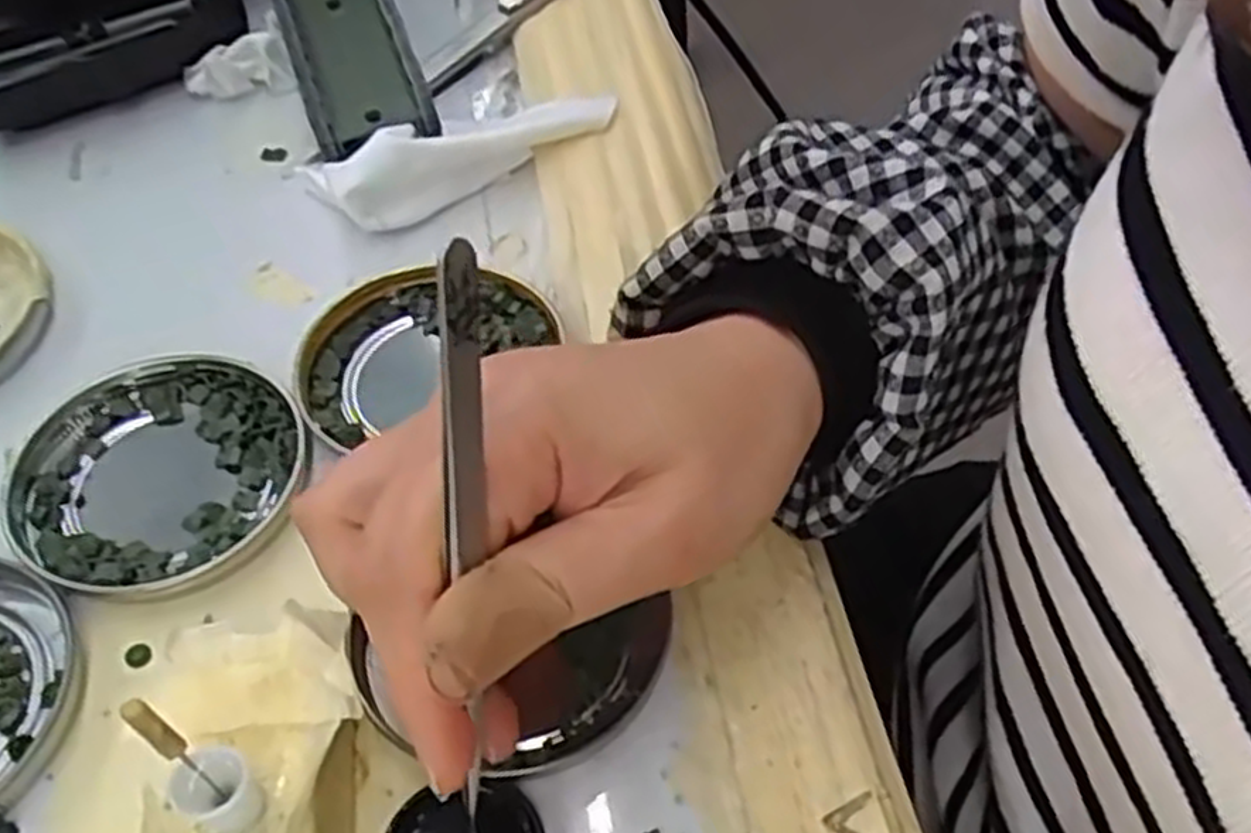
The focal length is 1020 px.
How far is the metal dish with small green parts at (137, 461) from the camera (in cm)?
28.8
